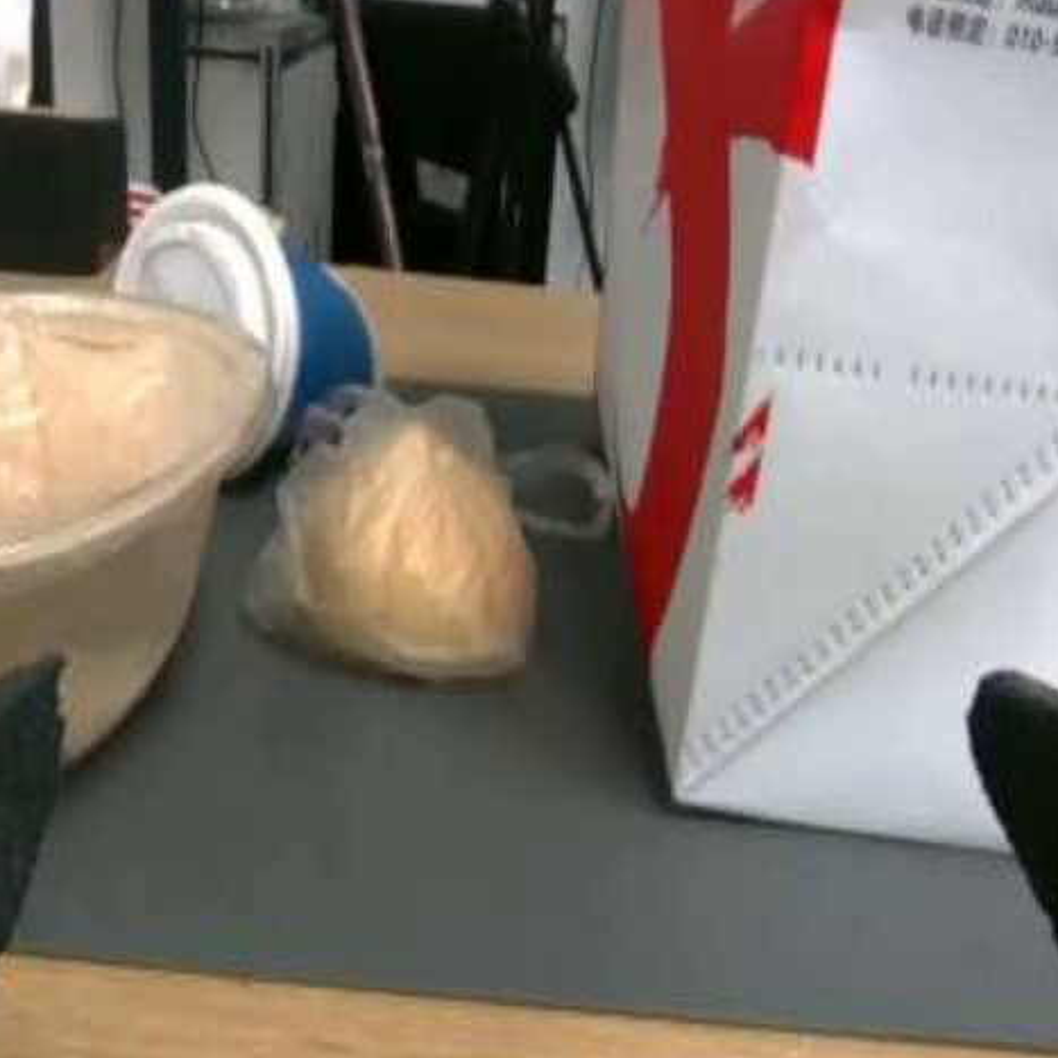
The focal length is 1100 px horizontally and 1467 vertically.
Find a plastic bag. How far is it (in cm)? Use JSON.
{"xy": [397, 567], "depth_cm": 33.4}
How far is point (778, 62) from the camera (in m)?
0.245
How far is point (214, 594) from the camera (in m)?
0.383
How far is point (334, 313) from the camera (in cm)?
49.6
